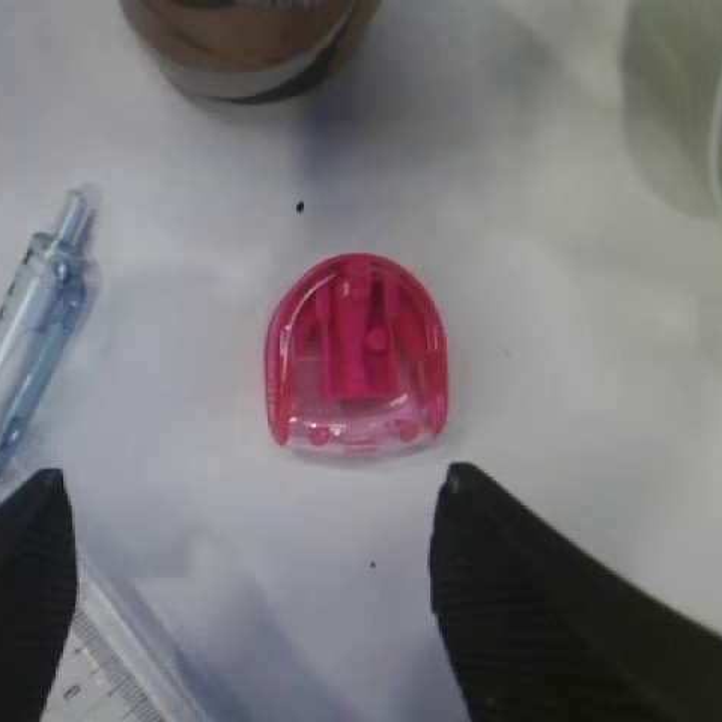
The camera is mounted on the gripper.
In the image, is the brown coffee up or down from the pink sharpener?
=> up
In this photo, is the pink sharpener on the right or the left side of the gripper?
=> right
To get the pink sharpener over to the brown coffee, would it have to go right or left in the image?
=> left
